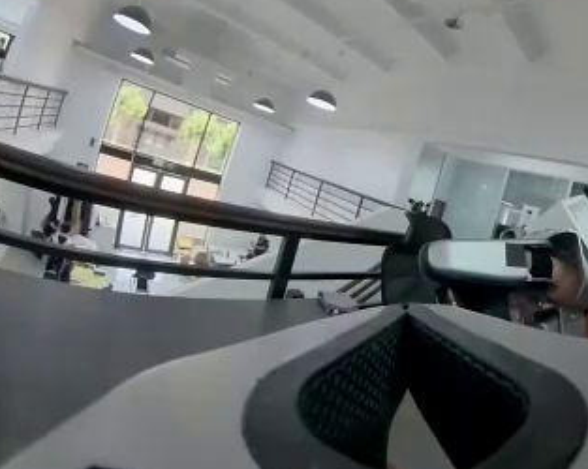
Which of these is closer to the viewer: point (495, 124) or point (344, 15)? point (495, 124)
Point (525, 130): more than 1 m from the lens or not? yes
Between point (502, 42) and point (453, 90), which is at greater depth? point (453, 90)
Along the viewing direction, how far away is point (190, 45)? No need to be exact. 5.9 m
Let me check the distance from point (525, 130) to point (453, 90). No need to be exact. 1.5 m
Give the depth of point (504, 59) relative to the camera. No need to be exact. 2.7 m
